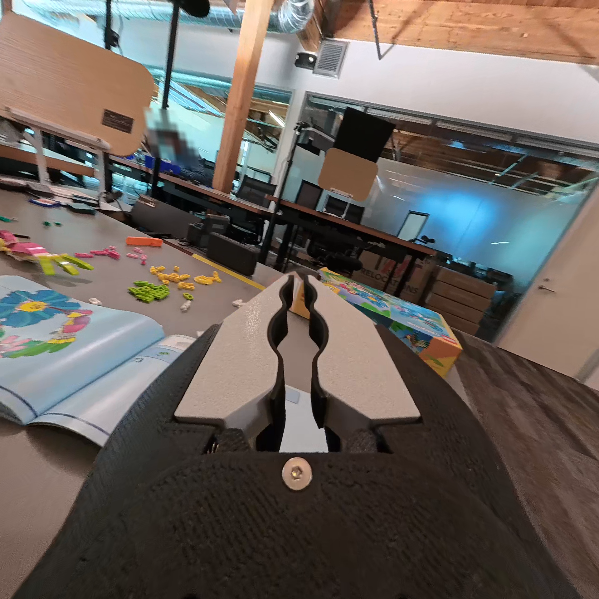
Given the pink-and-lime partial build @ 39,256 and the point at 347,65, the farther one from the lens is the point at 347,65.
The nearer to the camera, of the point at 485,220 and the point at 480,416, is the point at 480,416.
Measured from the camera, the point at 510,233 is 3.15 meters away.
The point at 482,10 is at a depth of 2.71 meters.
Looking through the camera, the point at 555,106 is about 2.70 meters away.
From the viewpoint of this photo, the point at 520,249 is 3.14 meters away.
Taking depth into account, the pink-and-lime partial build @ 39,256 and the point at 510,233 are 4.18 meters apart.
